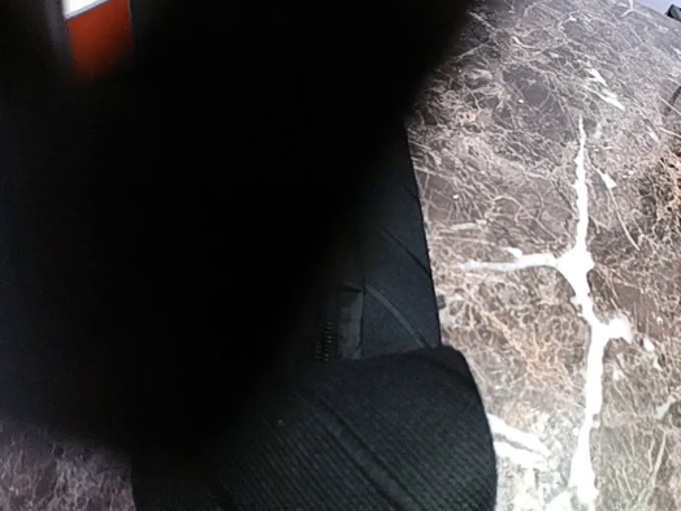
[request] How far away does the point at [122, 502] sit from the point where this was shot?
[reply] 93 mm
[request] What is the distance between the camera and the point at [547, 137]?
[reply] 185 mm
[request] depth from camera for the point at [511, 44]
[reply] 242 mm
[request] Which one is closer to the lens, the point at [603, 280] or the point at [543, 447], in this image?
[reply] the point at [543, 447]
[request] which of the point at [445, 247] and the point at [573, 449] does the camera see from farther away
[reply] the point at [445, 247]
[request] How far do you reckon the point at [511, 44] is from the point at [603, 280]?
[reply] 173 mm
